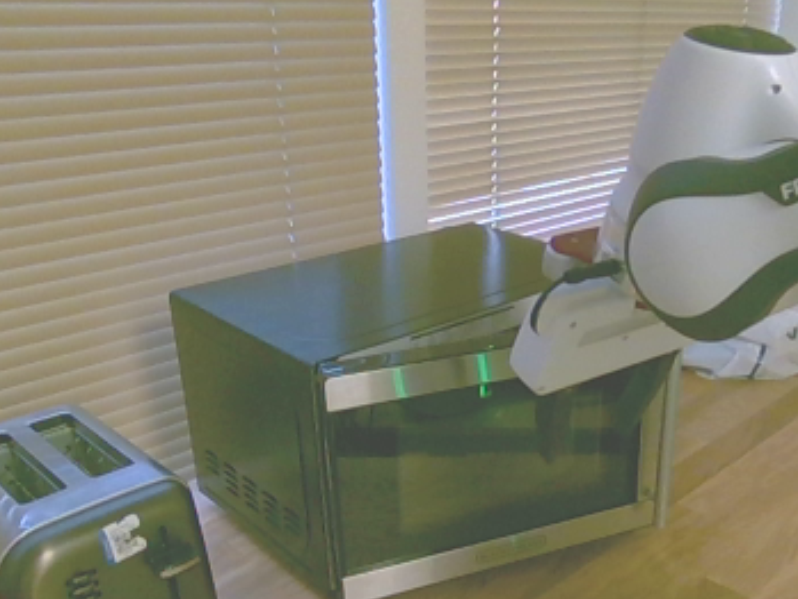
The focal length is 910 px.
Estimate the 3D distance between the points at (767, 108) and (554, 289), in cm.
17.2
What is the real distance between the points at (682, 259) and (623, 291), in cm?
15.7
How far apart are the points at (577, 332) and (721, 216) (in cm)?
18.4
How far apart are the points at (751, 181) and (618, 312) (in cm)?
20.0
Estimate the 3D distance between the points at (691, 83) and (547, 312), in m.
0.170
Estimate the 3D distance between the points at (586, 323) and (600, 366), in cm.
5.7
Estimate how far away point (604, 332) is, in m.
0.648
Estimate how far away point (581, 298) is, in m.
0.618
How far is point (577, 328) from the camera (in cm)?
61.9
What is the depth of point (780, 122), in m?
0.529
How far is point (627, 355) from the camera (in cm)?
68.1
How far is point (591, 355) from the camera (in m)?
0.653
